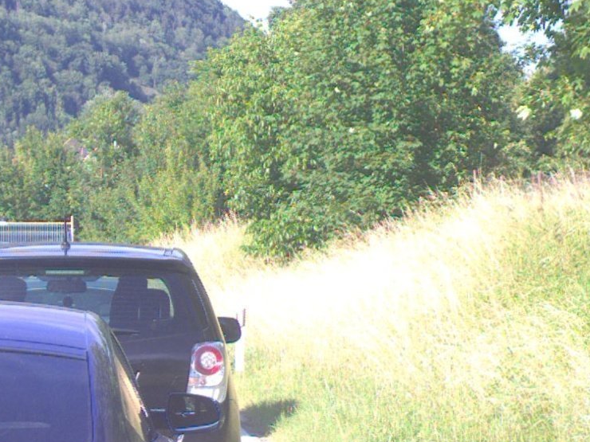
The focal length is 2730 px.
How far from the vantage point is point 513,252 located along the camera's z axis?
43.9 metres

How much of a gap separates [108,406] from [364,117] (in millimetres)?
50752

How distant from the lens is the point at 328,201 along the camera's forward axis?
2295 inches

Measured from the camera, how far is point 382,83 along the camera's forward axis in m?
56.1

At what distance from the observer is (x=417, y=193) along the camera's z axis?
188 ft

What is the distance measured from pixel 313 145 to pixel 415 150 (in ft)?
22.5

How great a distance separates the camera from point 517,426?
66.0 feet

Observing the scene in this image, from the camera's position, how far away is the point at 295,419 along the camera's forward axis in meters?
25.3

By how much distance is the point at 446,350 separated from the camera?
29.2m

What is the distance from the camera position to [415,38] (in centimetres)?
5712

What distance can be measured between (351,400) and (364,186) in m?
32.0

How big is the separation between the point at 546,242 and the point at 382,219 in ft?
51.5

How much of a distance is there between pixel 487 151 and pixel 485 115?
6.32 metres

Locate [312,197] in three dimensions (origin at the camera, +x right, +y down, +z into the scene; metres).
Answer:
(0.41, -0.56, 65.49)

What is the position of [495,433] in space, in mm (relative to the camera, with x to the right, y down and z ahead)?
(1410, 1488, 19280)

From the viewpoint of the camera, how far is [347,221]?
191 ft

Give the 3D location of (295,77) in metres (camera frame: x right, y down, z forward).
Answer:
(0.01, -3.43, 65.81)
